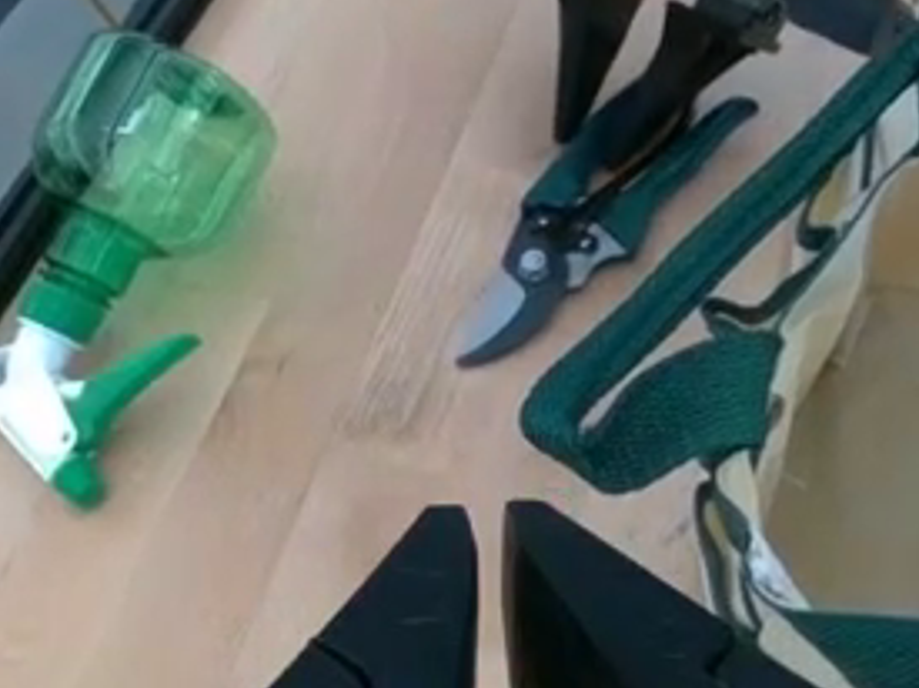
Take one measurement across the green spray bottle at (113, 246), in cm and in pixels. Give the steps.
True size: about 16.4 cm
Edge pixels: (28, 461), (190, 54)
Size in the image = sqrt((190 - 28)^2 + (461 - 54)^2) = 438 px
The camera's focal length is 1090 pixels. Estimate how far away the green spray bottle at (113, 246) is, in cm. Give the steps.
Distance from the camera = focal length * true size / size in the image = 1090 * 16.4 / 438 = 40.8 cm
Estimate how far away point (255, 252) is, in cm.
45.5
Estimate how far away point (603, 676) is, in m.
0.07
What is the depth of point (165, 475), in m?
0.40
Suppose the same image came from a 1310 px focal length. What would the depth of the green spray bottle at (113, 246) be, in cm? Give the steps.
Distance from the camera = focal length * true size / size in the image = 1310 * 16.4 / 438 = 49.1 cm
